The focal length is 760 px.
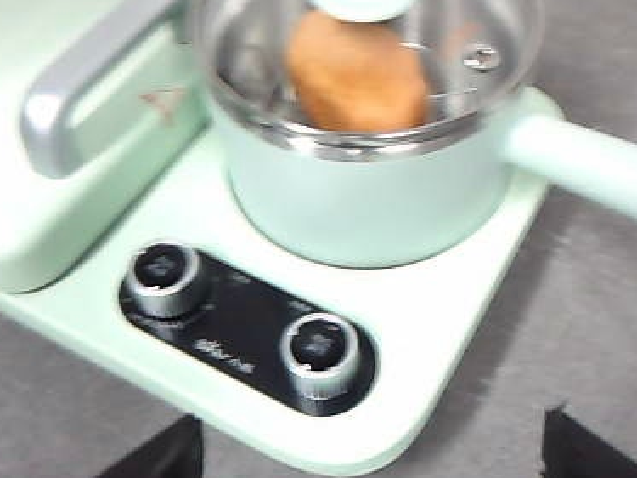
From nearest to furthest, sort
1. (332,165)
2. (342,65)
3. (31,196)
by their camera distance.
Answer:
(332,165) < (342,65) < (31,196)

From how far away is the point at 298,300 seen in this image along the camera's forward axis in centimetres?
36.9

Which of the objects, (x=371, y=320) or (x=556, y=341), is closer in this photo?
(x=371, y=320)

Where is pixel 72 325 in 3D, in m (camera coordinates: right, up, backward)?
(-0.116, -0.041, -0.369)

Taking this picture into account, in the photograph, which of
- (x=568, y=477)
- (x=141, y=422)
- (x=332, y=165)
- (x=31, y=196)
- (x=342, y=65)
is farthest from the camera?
(x=141, y=422)

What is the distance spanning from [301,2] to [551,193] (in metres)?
0.195

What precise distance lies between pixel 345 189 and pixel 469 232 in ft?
0.288

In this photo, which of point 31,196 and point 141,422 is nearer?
point 31,196

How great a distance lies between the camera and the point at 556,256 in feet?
1.457

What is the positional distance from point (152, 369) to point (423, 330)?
126 millimetres

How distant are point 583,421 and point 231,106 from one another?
234 mm

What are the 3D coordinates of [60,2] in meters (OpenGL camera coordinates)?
(-0.150, 0.138, -0.463)

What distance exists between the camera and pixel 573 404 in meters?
0.388

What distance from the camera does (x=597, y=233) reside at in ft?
1.482

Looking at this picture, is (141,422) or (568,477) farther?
(141,422)

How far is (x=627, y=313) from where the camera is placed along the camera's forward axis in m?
0.418

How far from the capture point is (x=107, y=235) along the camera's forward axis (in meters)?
0.398

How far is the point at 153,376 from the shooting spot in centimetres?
35.2

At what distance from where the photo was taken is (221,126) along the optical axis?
350mm

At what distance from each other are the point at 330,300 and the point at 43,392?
16.3 centimetres

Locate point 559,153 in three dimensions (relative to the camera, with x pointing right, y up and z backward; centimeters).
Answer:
(10.8, 3.8, -33.8)

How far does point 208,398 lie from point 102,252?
10.0 centimetres

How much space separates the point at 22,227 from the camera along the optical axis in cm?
36.5
